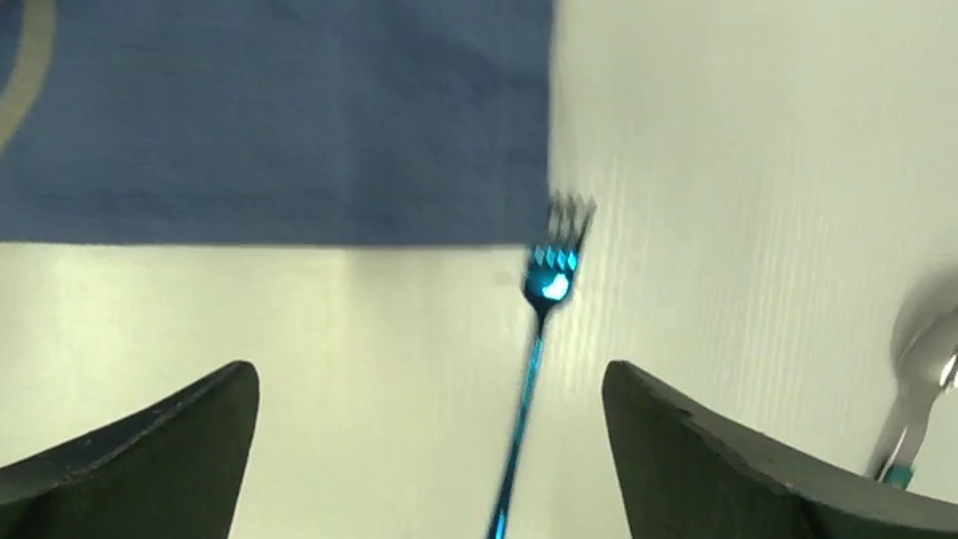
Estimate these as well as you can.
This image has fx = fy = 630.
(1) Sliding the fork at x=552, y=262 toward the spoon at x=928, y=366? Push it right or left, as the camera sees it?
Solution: Right.
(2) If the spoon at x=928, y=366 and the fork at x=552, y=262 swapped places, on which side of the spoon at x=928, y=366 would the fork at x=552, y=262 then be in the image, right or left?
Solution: Right.
